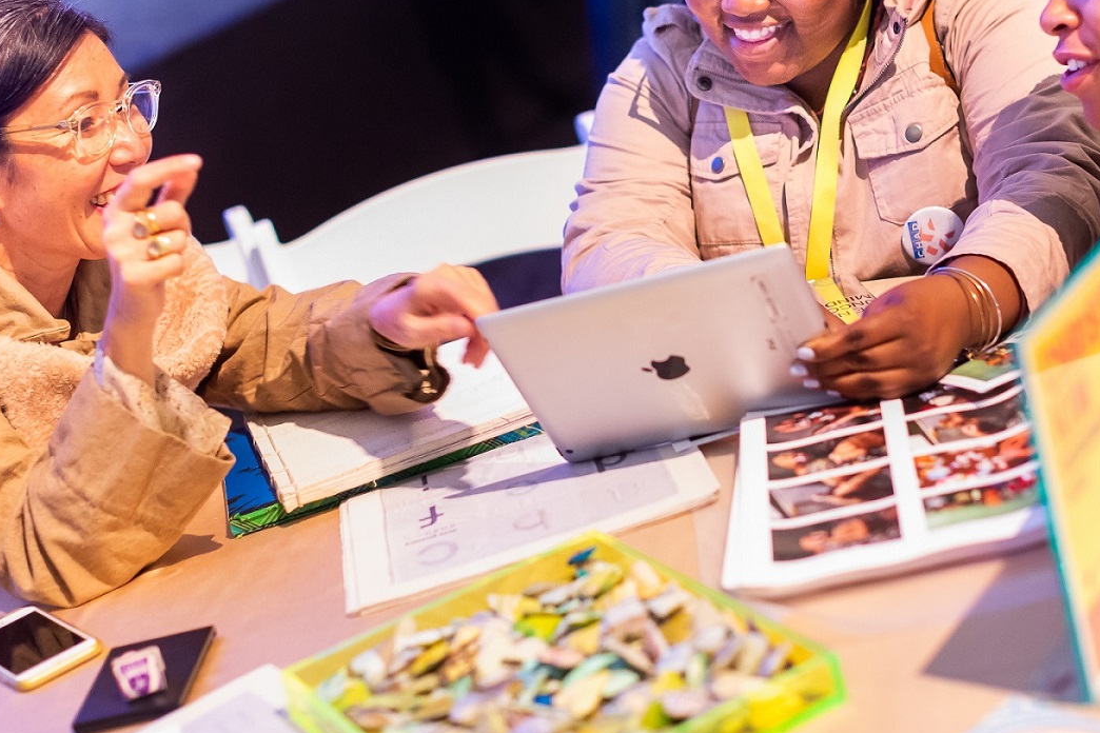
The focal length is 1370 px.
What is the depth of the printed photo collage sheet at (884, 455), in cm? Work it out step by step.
Edges: (728, 525), (1038, 462)
Real size ≈ 27.1 cm
Apparent size = √((1038 − 728)² + (525 − 462)²) = 316 px
Distance from the camera = focal length × real size ÷ apparent size = 1370 × 27.1 ÷ 316 = 117.5 cm
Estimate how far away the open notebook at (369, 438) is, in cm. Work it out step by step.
Edges: (264, 467), (509, 377)
Real size ≈ 29.6 cm
Apparent size = √((509 − 264)² + (467 − 377)²) = 261 px
Distance from the camera = focal length × real size ÷ apparent size = 1370 × 29.6 ÷ 261 = 155.4 cm
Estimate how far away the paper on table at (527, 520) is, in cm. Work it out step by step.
Edges: (342, 558), (699, 449)
Real size ≈ 36.0 cm
Apparent size = √((699 − 342)² + (558 − 449)²) = 373 px
Distance from the camera = focal length × real size ÷ apparent size = 1370 × 36.0 ÷ 373 = 132.2 cm
